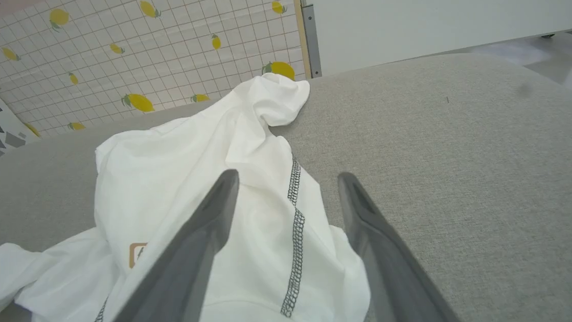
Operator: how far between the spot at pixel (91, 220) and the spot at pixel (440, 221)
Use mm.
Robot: 342 mm
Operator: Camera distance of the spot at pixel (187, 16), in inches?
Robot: 32.0 in
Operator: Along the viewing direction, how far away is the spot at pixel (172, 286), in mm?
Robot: 63 mm
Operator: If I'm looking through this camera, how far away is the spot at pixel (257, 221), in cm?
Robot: 20.0 cm
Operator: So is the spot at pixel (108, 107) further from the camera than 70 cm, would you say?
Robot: yes
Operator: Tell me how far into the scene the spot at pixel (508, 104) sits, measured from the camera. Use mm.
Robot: 288 mm
